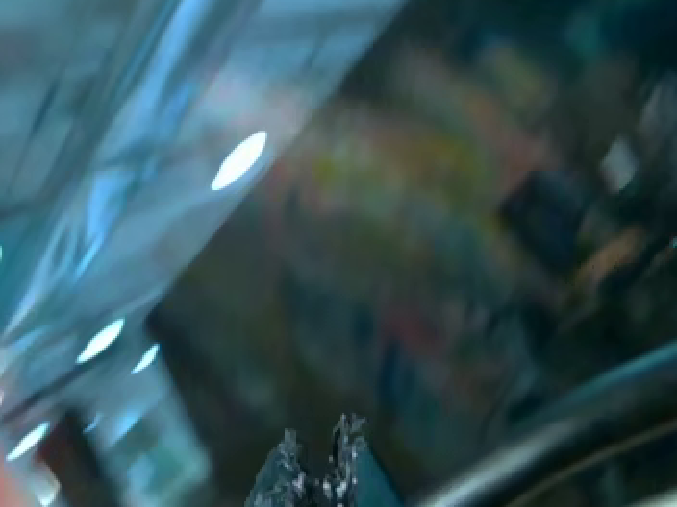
1. What is the distance between the camera and the surface at <18, 482>? [centimetres] Roughly is fine.
Looks like 101 cm.
2. Camera-to-surface at <50, 187> range? [centimetres] Roughly is fine.
Estimated at 116 cm.
3. The surface at <104, 123> — depth? [centimetres] Roughly is fine.
112 cm or so.
4. Estimate the camera's range to the surface at <29, 20>. [centimetres] Roughly is fine.
90 cm.
5. which one closer to camera, the surface at <133, 187> or the surface at <14, 48>?
The surface at <14, 48>, by the look of it.
6. What's the z-distance of the surface at <279, 43> from the camera? [centimetres] Roughly is fine.
117 cm or so.
